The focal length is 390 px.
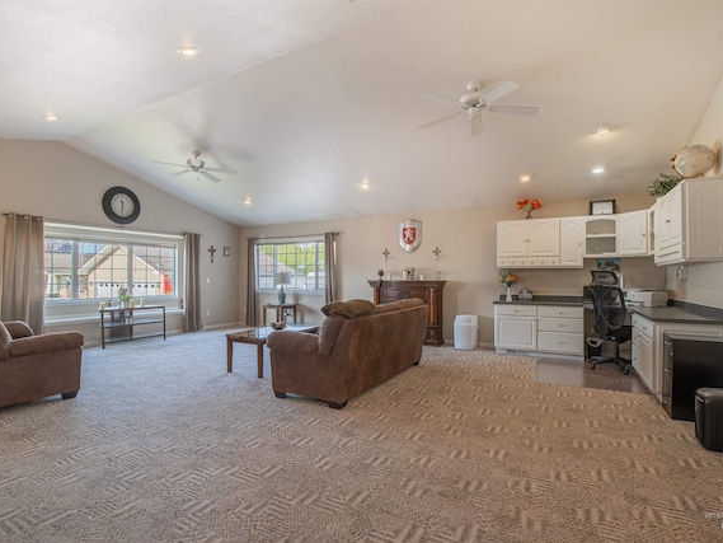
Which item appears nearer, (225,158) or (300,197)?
(225,158)

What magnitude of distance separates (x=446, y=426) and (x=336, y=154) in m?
4.04

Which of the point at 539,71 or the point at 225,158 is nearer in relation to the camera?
the point at 539,71

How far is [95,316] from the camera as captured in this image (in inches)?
280

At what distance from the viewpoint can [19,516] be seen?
1.99 meters

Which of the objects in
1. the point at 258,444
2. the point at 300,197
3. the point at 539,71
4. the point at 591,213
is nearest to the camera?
the point at 258,444

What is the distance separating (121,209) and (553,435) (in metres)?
7.83

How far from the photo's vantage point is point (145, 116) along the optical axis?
5367 millimetres

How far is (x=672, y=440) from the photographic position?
9.69ft

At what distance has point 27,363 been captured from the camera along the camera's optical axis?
142 inches

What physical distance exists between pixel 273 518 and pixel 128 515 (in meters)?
0.75

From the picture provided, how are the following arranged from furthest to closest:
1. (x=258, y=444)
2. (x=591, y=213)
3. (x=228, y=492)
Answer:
(x=591, y=213) > (x=258, y=444) > (x=228, y=492)

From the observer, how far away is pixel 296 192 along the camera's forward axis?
23.9 ft

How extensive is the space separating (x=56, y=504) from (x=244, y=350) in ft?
13.9

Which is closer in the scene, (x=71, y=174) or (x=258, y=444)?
(x=258, y=444)

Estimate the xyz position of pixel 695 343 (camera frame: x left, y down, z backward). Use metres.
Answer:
(-2.82, 0.61, -3.31)

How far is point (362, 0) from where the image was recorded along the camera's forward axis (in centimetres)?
289

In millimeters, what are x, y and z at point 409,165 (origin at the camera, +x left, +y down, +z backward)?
(-724, -1588, -5863)

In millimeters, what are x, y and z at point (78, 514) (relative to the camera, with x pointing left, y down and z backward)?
(1472, 1260, -2016)

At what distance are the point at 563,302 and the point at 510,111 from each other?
3.72m

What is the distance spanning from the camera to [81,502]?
6.95ft

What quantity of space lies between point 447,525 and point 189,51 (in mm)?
4070

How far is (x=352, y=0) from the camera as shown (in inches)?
113
